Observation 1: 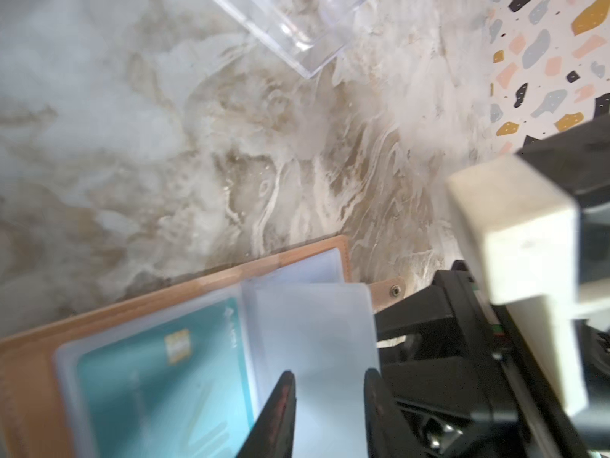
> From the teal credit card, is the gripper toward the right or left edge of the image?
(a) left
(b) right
(b) right
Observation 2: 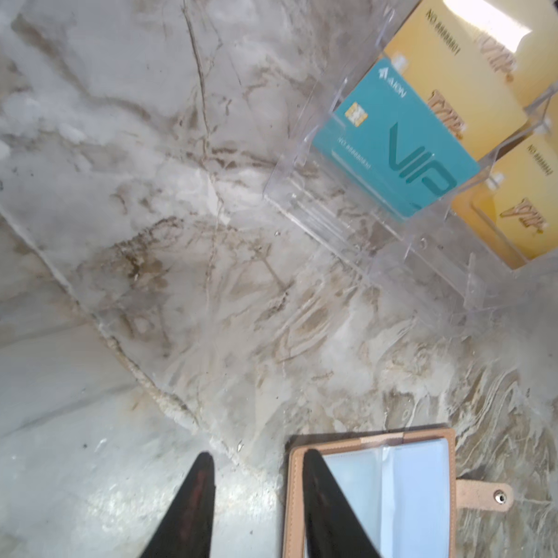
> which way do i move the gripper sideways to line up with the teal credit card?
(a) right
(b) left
(a) right
